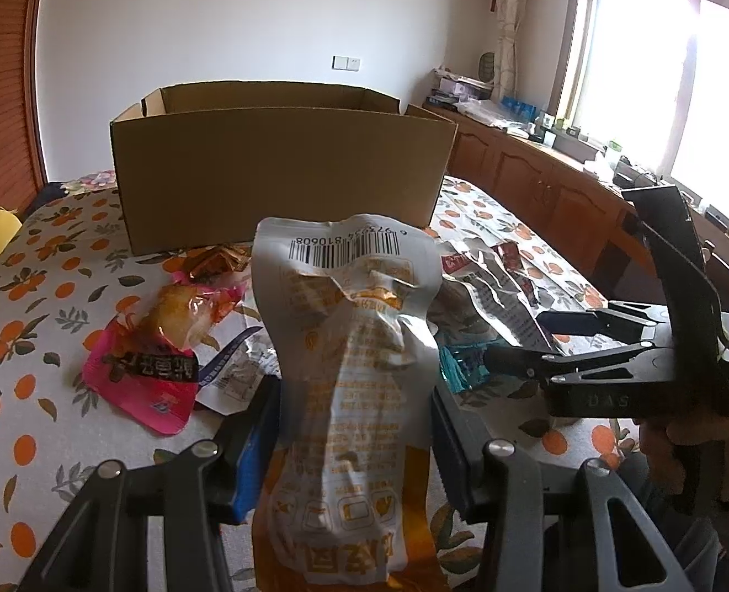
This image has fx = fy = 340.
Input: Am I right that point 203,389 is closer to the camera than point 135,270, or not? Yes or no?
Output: yes
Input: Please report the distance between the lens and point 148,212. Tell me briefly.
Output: I'd estimate 227mm.
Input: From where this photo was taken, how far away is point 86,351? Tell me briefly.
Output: It's 165mm away.
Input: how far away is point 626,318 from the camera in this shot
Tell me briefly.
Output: Somewhere near 178mm.
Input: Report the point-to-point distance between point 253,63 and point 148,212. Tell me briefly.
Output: They're about 1843mm apart.
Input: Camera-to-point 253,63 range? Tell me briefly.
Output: Roughly 1507mm from the viewpoint.
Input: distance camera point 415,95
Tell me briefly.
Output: I'd say 1986mm.
